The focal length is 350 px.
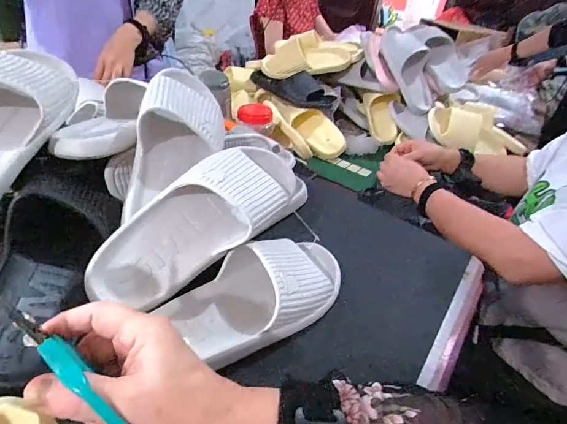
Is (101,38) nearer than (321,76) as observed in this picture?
Yes

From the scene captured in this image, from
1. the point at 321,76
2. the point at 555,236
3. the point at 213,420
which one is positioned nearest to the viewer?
the point at 213,420

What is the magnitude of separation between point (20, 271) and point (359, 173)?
78.6 centimetres

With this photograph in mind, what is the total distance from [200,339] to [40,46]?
3.049 ft

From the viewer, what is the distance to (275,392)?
243 millimetres

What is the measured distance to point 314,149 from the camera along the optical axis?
1.012m

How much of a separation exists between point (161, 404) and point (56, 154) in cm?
33.6

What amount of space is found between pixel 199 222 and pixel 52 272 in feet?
0.502

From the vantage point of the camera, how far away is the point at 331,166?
97.7 centimetres

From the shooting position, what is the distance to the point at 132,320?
22.1cm

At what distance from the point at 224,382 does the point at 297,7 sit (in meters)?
2.290

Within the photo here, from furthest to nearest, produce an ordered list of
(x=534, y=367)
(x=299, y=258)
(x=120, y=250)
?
(x=534, y=367) > (x=299, y=258) > (x=120, y=250)

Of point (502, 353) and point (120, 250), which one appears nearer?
point (120, 250)

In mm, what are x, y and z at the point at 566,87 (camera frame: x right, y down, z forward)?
(1484, -654, 1839)

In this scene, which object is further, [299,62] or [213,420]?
[299,62]

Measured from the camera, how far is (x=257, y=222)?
0.371 metres

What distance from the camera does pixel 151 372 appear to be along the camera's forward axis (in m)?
0.206

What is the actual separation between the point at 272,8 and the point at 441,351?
82.86 inches

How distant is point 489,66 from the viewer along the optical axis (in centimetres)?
198.1

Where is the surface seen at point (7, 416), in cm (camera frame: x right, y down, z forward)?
(-16.5, 12.2, 20.9)

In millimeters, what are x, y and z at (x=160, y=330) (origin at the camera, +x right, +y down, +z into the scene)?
(-78, 75, 222)

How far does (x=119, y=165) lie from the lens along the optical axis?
455 mm

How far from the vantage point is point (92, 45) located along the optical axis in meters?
0.924
